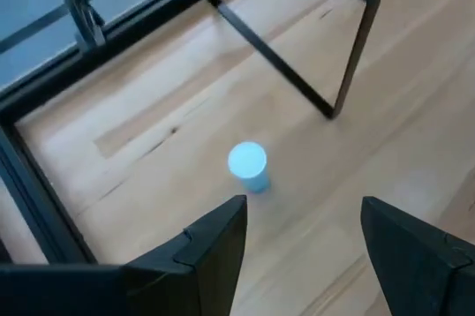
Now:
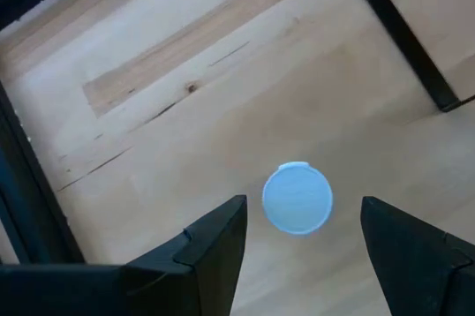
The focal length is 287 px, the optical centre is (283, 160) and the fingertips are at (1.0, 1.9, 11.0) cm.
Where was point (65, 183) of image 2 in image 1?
[81, 209]
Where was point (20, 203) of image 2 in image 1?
[52, 224]
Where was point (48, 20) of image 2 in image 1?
[67, 103]
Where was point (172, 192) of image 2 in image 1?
[165, 201]
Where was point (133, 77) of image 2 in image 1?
[132, 129]
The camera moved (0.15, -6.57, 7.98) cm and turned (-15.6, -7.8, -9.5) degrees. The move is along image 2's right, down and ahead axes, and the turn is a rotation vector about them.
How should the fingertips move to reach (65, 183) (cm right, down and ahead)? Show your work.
Same point in image 1: (81, 209)
Lens distortion: small
Corrected for the turn = (81, 209) rotated by (15.6, 7.8, 9.5) degrees = (135, 101)
Parallax in y = 101 - 183 = -82 px
Pixels from centre = 101 - 160 = -59 px
Depth = (focal length * move down - pixels from centre * move ahead) / parallax = (287 * (-6.57) - (-59) * 7.98) / (-82) = (-1885.59 - (-470.82)) / (-82) = -1414.77 / (-82) = 17.3 cm
Right of the camera ≈ -13.3 cm
Down from the camera ≈ 1.4 cm
Offset = (right, down, depth) - fingertips = (-13.3, 1.4, 17.3) - (1.0, 1.9, 11.0) = (-14.3, -0.5, 6.3) cm
Would the fingertips close on that exact spot? no
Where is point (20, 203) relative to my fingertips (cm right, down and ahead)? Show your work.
Same point in image 1: (52, 224)
Lens distortion: small
Corrected for the turn = (52, 224) rotated by (15.6, 7.8, 9.5) degrees = (111, 111)
Parallax in y = 111 - 203 = -92 px
Pixels from centre = 111 - 160 = -49 px
Depth = (focal length * move down - pixels from centre * move ahead) / parallax = (287 * (-6.57) - (-49) * 7.98) / (-92) = (-1885.59 - (-391.02)) / (-92) = -1494.57 / (-92) = 16.2 cm
Right of the camera ≈ -15.0 cm
Down from the camera ≈ 2.5 cm
Offset = (right, down, depth) - fingertips = (-15.0, 2.5, 16.2) - (1.0, 1.9, 11.0) = (-16.0, 0.6, 5.2) cm
Would the fingertips close on that exact spot? no
